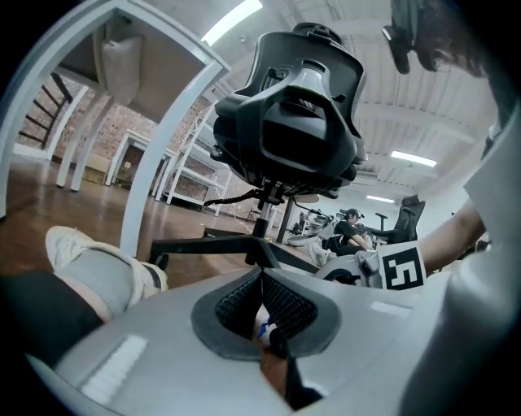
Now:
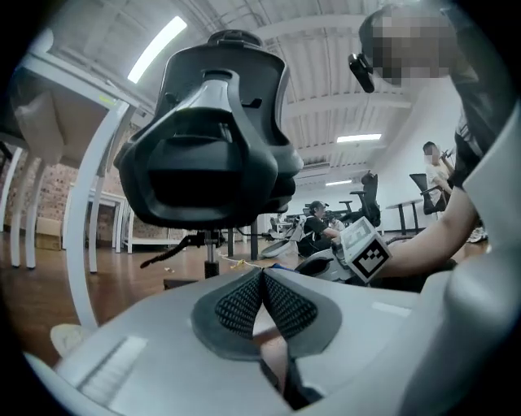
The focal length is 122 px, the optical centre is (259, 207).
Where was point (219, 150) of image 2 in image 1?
[320, 124]
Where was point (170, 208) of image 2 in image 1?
[272, 154]
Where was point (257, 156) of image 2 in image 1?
[349, 138]
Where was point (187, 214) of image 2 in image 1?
[286, 162]
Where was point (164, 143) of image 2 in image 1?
[278, 105]
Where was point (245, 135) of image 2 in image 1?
[342, 121]
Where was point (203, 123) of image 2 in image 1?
[304, 102]
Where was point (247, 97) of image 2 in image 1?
[333, 91]
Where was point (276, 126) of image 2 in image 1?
[351, 121]
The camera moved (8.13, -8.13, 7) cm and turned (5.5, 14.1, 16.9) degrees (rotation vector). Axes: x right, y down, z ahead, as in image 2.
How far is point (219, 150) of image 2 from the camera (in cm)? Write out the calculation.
Match in image 1: (320, 124)
Lens distortion: too large to triangulate
Estimated depth ≈ 17.8 cm
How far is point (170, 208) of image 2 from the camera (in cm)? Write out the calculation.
Match in image 1: (272, 154)
Lens distortion: too large to triangulate
Estimated depth ≈ 17.1 cm
